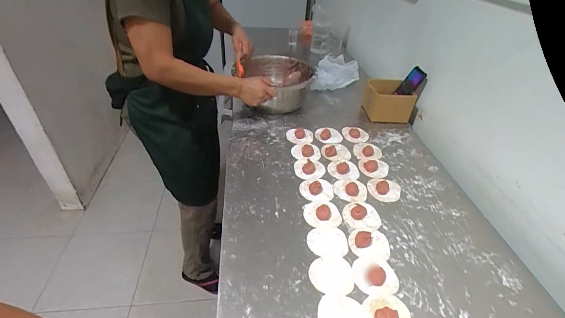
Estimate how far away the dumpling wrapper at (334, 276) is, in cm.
56.4
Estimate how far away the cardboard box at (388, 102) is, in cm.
105.5
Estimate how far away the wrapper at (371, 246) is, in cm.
62.4
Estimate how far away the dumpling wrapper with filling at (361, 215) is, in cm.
68.1
